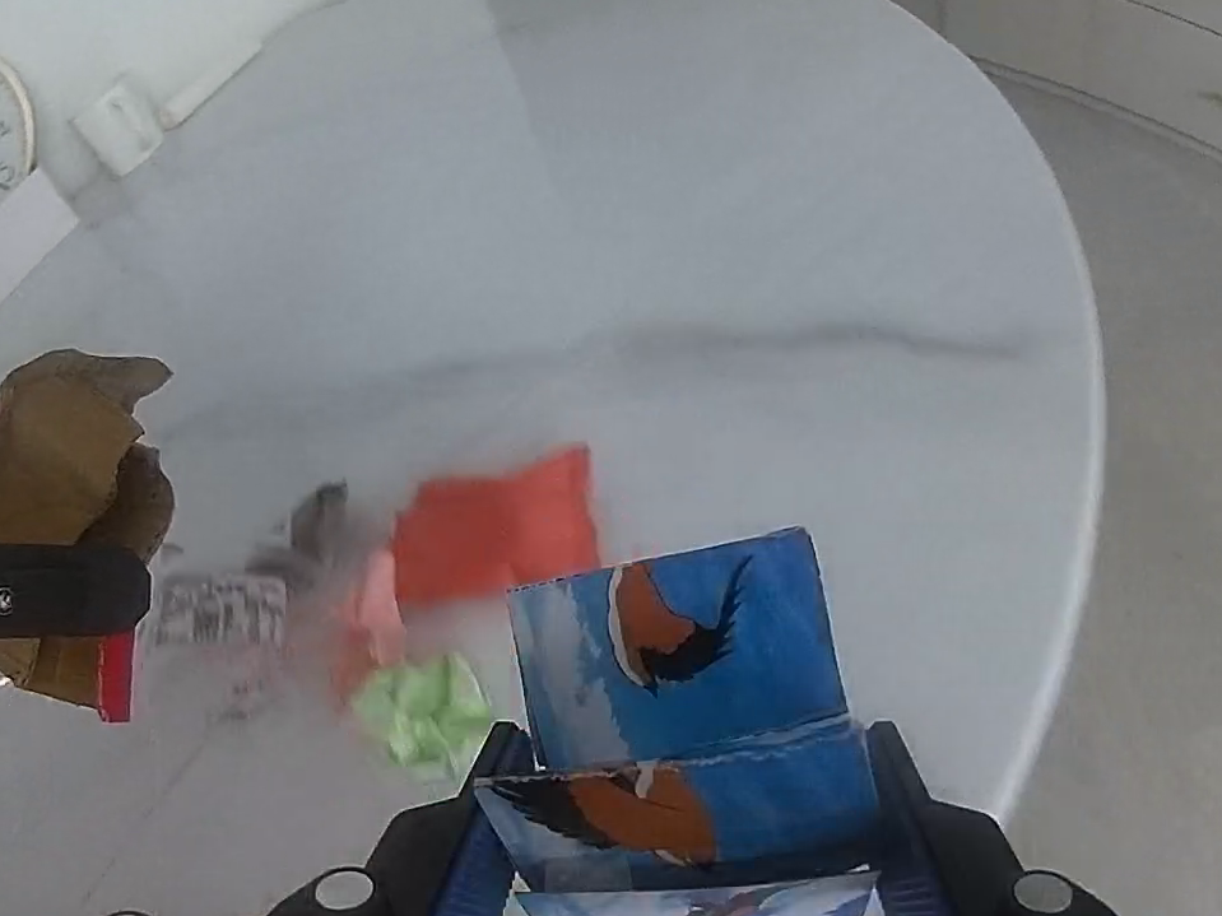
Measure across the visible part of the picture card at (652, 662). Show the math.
True span ≈ 4.6 cm
Opposite edges: (524, 689), (829, 626)
Span in the image = √((829 − 524)² + (689 − 626)²) = 311 px
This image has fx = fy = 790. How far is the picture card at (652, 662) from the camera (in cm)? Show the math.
Depth = focal length × true span ÷ span in the image = 790 × 4.6 ÷ 311 = 11.7 cm
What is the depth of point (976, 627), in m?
0.244
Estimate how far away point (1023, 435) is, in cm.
27.6
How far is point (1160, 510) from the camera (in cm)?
102.7
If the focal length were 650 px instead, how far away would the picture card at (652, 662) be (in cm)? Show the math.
Depth = focal length × true span ÷ span in the image = 650 × 4.6 ÷ 311 = 9.6 cm
